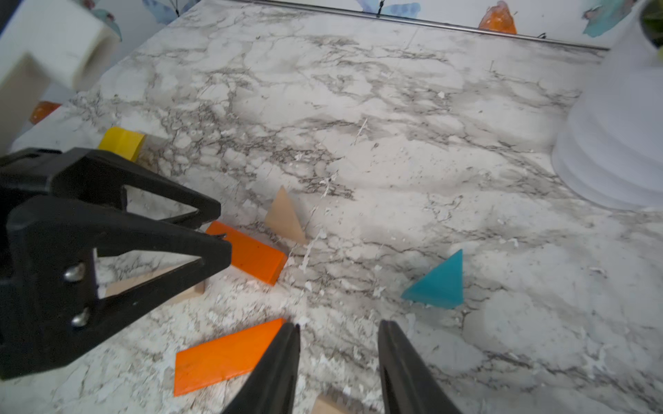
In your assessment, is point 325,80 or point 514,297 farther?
point 325,80

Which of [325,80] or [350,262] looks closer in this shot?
[350,262]

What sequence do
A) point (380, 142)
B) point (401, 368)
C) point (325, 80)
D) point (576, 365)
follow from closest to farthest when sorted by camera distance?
point (401, 368) < point (576, 365) < point (380, 142) < point (325, 80)

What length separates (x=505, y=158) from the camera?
249 millimetres

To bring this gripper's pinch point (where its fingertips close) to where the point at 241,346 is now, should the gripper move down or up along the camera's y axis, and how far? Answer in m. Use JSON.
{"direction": "down", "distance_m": 0.052}

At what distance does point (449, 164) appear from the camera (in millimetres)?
254

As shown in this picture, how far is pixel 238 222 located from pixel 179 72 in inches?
12.61

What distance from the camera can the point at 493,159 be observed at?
25.0cm

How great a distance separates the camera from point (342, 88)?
13.10 inches

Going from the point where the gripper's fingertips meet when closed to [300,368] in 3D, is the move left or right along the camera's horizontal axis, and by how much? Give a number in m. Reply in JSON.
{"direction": "left", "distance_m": 0.025}

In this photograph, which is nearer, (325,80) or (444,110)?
(444,110)

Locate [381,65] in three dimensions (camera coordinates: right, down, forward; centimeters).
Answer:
(7.6, -19.6, 35.0)

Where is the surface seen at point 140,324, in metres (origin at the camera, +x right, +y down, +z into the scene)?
(-0.173, 0.101, 0.211)

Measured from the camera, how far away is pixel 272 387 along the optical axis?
0.069 metres

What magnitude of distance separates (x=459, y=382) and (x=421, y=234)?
0.107 metres

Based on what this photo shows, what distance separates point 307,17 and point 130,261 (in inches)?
18.43

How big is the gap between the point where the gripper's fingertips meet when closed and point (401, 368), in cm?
3.6

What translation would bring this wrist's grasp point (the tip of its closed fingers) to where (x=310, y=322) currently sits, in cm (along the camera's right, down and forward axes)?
(-1.8, 4.0, 10.0)

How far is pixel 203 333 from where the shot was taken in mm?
202

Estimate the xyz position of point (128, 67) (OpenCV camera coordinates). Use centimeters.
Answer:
(-37.4, -23.8, 42.8)

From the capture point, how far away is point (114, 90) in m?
0.396

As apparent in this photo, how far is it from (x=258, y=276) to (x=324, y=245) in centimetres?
6.5

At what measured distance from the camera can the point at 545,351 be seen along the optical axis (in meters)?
0.169

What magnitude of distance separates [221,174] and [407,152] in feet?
0.731

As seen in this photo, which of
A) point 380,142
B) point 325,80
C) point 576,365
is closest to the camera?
point 576,365

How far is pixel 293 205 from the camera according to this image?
251 mm

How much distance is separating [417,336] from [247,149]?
0.870 feet
